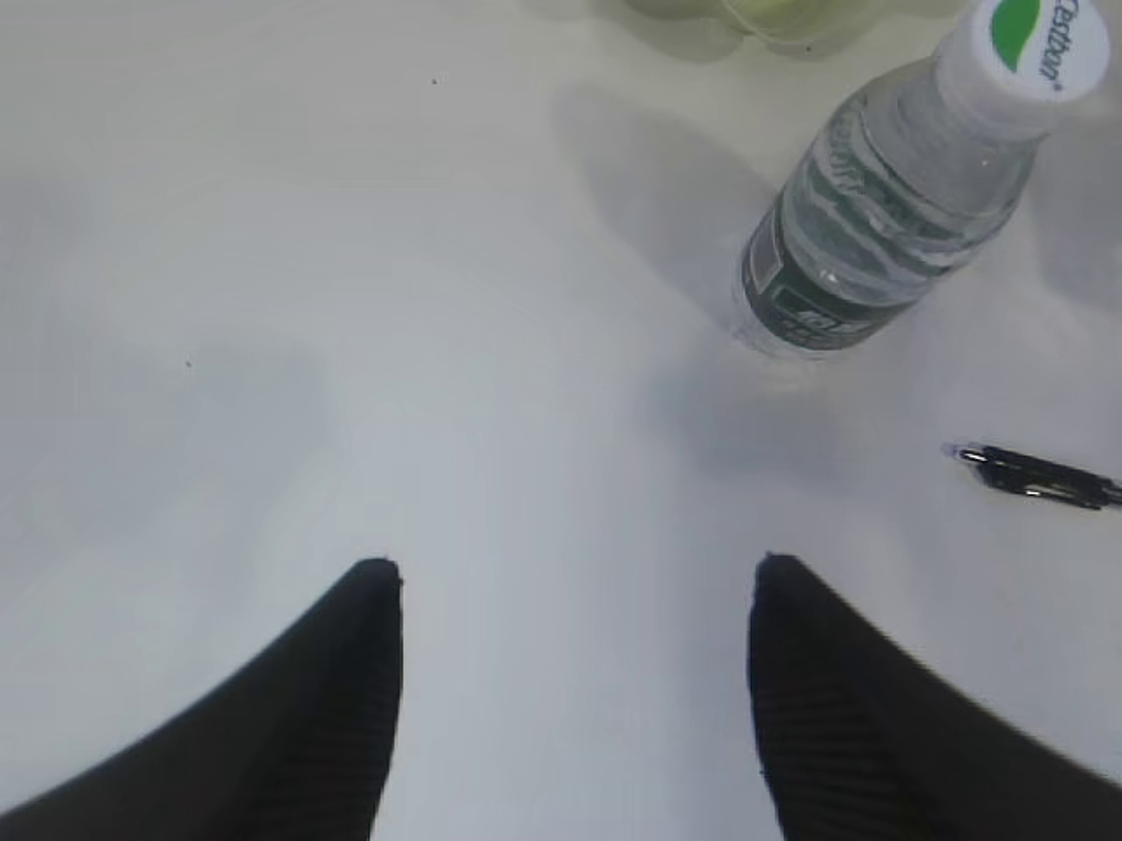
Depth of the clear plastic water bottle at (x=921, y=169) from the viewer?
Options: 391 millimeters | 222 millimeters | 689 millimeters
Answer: 222 millimeters
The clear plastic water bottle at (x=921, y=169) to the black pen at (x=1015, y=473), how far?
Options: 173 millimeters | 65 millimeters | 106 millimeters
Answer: 173 millimeters
